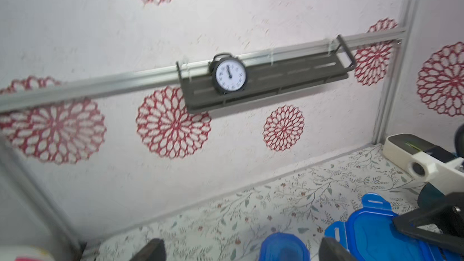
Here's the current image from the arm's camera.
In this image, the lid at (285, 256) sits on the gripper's right.
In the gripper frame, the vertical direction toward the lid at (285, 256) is down.
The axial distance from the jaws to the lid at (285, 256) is 14.2 centimetres.
